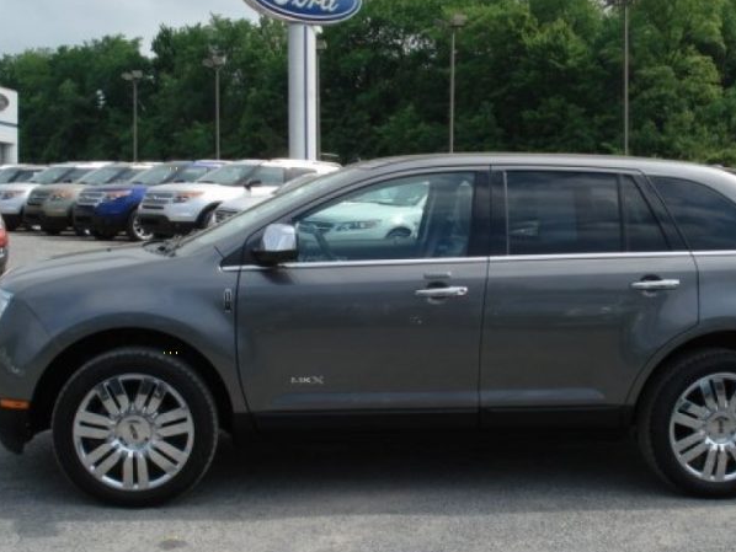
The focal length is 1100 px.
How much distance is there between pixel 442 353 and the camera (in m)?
5.38

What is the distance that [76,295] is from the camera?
5.37 metres

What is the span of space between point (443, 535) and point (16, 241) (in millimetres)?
19039

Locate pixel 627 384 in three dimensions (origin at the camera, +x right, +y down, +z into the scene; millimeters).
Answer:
(1299, 543, 5464)

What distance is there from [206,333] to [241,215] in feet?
2.90

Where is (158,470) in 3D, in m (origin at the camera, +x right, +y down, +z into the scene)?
(-1.02, 0.94, 5.36)

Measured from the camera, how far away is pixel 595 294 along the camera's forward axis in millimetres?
5437

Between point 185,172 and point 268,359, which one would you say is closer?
point 268,359

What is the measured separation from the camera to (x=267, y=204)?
5858 mm

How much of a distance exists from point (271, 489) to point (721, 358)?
239 cm

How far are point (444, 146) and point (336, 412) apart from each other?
7403 centimetres

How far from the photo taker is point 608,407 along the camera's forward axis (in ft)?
18.0

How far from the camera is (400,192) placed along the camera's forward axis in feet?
18.7

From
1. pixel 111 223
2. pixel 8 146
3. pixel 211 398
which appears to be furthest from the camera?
pixel 8 146

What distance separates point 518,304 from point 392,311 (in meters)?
0.63

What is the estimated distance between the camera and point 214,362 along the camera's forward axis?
17.5 feet

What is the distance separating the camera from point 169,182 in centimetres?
2273

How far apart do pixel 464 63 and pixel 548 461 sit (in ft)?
246

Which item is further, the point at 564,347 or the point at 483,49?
the point at 483,49

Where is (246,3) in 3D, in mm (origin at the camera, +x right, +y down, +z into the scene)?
(-3900, -8805, 35729)

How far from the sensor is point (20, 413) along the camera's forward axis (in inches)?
213

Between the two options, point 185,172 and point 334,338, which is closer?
point 334,338

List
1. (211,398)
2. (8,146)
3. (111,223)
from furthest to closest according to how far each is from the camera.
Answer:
(8,146), (111,223), (211,398)
